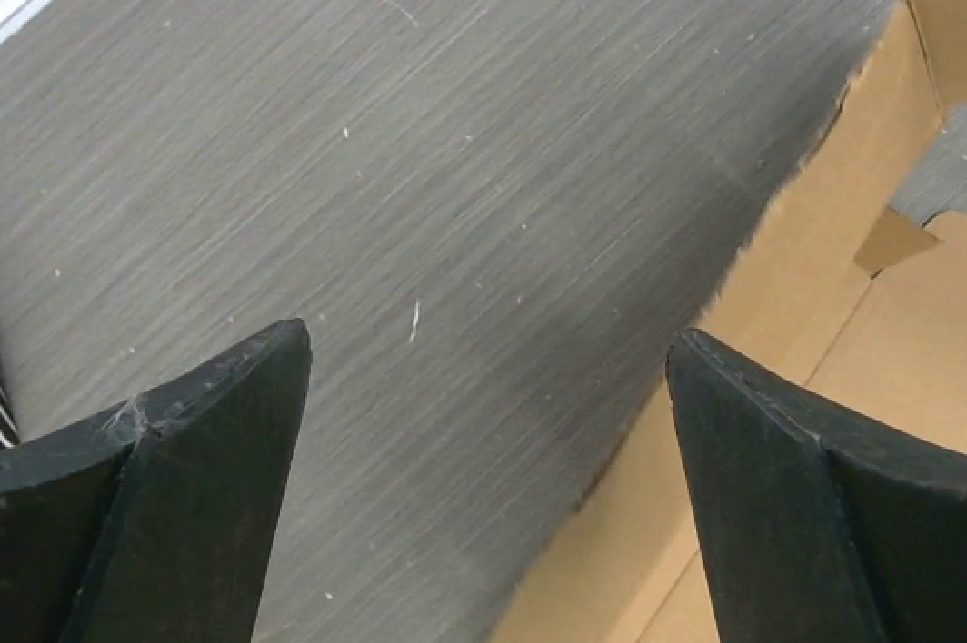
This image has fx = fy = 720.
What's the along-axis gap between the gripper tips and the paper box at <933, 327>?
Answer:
Around 12.7cm forward.
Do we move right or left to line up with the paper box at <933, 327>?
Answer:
My answer: right.
